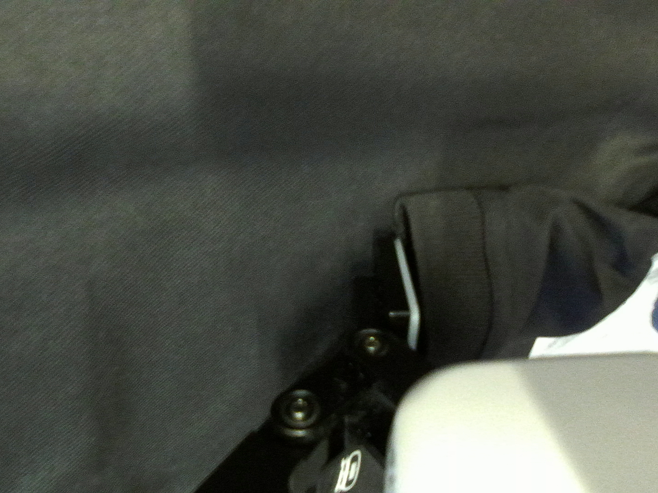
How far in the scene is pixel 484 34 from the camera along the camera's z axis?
0.424 ft

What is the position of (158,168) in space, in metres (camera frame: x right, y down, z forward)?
(-0.038, -0.018, 0.109)

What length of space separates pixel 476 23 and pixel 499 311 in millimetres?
91

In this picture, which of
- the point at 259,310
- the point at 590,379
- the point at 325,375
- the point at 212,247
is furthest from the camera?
the point at 259,310

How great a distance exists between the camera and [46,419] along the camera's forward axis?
0.13 m

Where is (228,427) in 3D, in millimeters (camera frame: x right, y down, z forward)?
(-36, 65, 172)

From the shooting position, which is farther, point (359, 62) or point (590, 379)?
point (359, 62)

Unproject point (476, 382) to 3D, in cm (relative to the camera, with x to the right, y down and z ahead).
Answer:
(2.3, 2.1, 7.4)

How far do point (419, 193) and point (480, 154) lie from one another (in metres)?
0.03

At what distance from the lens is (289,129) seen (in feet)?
0.39

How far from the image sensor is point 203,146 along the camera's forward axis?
0.366 feet

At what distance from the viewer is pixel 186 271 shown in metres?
0.13

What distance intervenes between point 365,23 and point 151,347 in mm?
102

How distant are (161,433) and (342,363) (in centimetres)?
8.8

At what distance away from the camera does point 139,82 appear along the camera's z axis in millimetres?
95

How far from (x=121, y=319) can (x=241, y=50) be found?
75 mm

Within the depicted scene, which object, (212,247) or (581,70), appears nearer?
(212,247)

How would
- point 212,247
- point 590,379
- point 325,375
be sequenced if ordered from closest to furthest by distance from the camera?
1. point 590,379
2. point 325,375
3. point 212,247

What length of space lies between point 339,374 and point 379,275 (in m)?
0.03

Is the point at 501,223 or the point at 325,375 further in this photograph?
the point at 501,223

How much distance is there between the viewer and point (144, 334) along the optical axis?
0.436 ft

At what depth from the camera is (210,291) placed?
136mm

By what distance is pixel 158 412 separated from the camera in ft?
0.50
